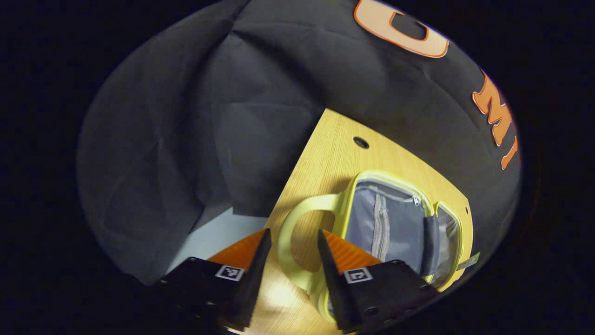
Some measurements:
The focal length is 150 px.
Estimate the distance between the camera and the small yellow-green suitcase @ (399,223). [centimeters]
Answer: 21.9
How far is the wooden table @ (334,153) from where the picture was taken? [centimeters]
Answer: 32.3
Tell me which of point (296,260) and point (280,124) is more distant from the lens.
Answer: point (280,124)
